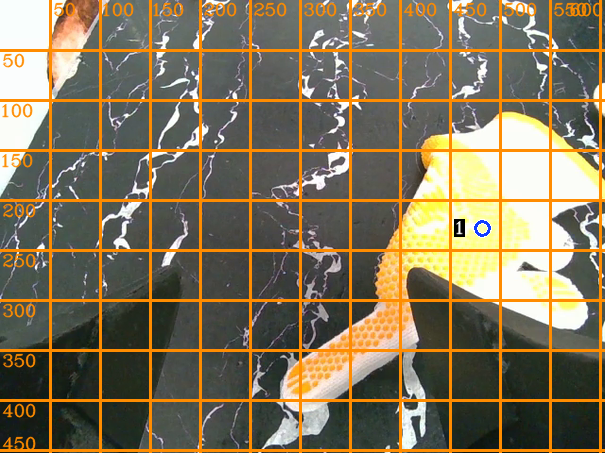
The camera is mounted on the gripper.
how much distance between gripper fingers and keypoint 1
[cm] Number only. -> 9.7
